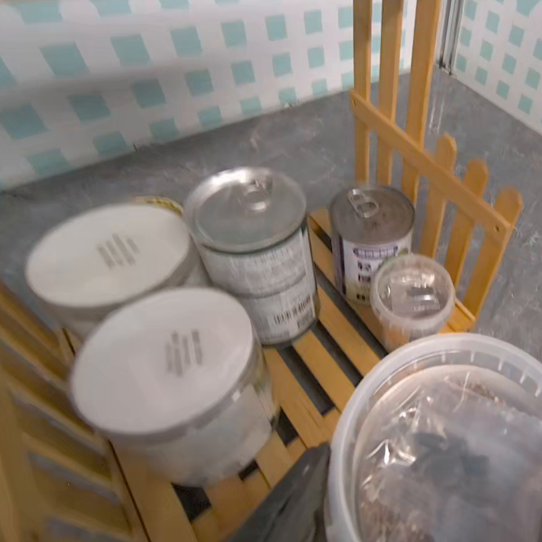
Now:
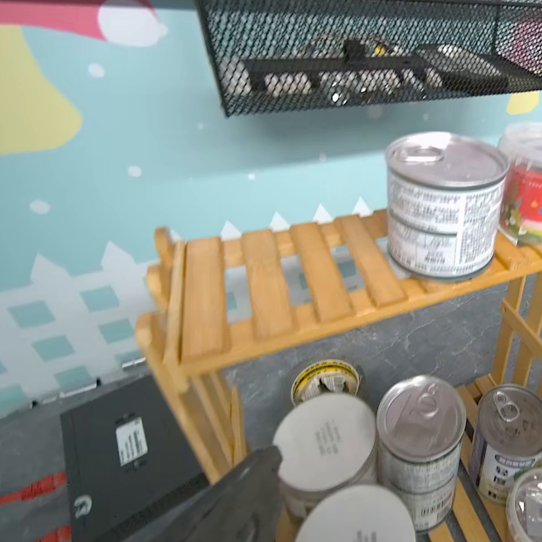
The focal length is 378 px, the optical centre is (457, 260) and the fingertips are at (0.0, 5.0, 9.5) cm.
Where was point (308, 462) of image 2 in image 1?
[88, 277]
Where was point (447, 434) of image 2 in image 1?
[284, 219]
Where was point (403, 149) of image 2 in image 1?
out of view
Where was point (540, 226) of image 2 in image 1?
out of view
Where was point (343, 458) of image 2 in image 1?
[143, 267]
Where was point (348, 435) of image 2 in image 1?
[149, 244]
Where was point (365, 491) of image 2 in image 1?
[180, 295]
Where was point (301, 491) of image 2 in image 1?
[82, 309]
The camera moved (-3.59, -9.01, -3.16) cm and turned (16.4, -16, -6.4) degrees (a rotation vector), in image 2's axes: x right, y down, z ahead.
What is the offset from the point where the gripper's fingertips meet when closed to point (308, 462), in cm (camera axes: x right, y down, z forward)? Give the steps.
Same point in image 1: (88, 277)
Lens distortion: small, but non-square pixels can throw off triangulation
Estimated depth ≈ 29.8 cm
Right of the camera ≈ -11.8 cm
Down from the camera ≈ 15.0 cm
From the fingertips = (right, down, depth) - fingertips = (-11.8, 15.0, 29.8) - (0.0, 5.0, 9.5) = (-11.8, 10.0, 20.3) cm
Between the fingers? no
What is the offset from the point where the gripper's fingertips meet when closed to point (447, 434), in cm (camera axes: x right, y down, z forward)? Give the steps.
Same point in image 1: (284, 219)
Lens distortion: small, but non-square pixels can throw off triangulation
Estimated depth ≈ 31.1 cm
Right of the camera ≈ -0.8 cm
Down from the camera ≈ 13.5 cm
From the fingertips = (right, down, depth) - fingertips = (-0.8, 13.5, 31.1) - (0.0, 5.0, 9.5) = (-0.8, 8.5, 21.6) cm
Between the fingers? no
